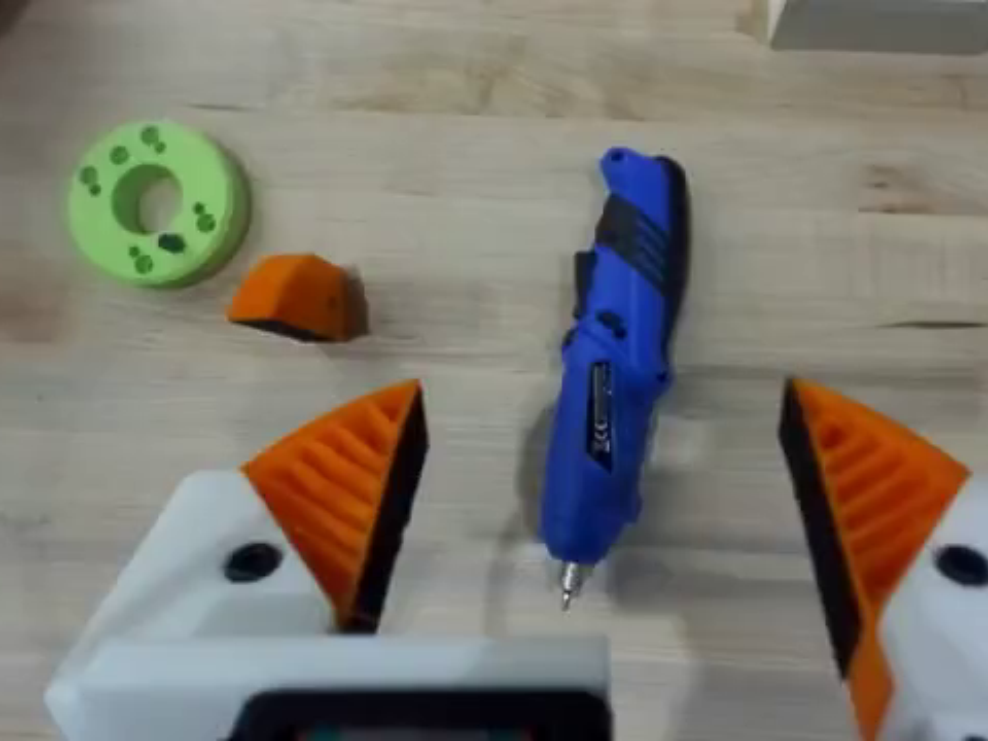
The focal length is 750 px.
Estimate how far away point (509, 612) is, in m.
0.39
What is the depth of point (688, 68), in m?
0.41
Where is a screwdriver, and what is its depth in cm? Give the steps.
Position in the image: (618, 350)
Edges: (575, 595), (650, 155)
Size in pixels = √((650 - 575)² + (595 - 155)²) = 446 px
True size ≈ 22.3 cm
Depth = focal length × true size / size in pixels = 750 × 22.3 / 446 = 37.5 cm
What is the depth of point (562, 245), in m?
0.40
